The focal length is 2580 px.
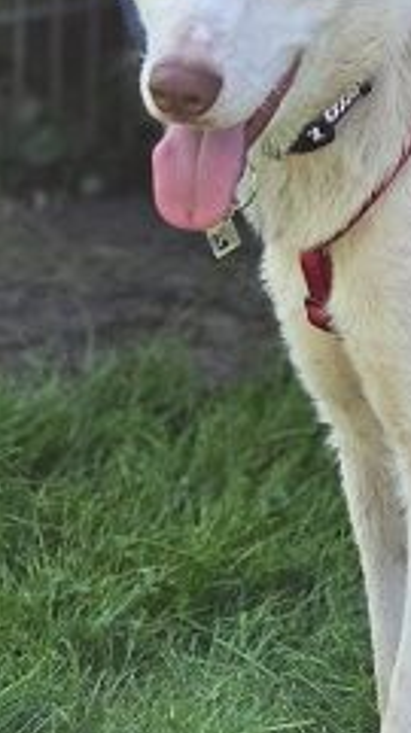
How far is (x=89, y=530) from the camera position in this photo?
14.3ft

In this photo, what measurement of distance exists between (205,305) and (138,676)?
5.63 feet

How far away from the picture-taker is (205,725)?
3.71 m

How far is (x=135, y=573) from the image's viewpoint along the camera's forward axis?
420 centimetres

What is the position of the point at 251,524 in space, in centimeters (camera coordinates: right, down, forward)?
(8, 26, 434)

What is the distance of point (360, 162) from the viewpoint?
3414 millimetres

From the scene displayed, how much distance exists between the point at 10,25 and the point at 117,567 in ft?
8.02

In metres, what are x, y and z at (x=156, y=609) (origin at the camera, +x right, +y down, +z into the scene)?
(-0.08, 0.39, 4.16)

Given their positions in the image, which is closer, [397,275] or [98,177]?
[397,275]

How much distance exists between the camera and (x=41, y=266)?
229 inches

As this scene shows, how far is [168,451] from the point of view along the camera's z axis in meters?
4.66

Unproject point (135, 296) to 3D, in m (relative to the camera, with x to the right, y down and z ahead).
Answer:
(-0.15, -0.15, 5.66)

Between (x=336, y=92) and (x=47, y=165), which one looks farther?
(x=47, y=165)

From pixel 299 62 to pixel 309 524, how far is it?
138cm

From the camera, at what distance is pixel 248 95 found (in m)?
3.09

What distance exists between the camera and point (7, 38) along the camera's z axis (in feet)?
21.0

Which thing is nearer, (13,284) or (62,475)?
(62,475)

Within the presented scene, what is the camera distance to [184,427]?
4.87 m

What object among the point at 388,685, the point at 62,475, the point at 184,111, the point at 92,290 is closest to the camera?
the point at 184,111

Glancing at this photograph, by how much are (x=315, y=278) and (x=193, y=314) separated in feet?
6.76

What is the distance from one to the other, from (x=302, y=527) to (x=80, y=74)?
2.35 m

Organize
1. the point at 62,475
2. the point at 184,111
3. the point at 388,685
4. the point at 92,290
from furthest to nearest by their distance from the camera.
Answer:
the point at 92,290 > the point at 62,475 > the point at 388,685 > the point at 184,111

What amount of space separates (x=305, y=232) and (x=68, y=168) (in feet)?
9.85
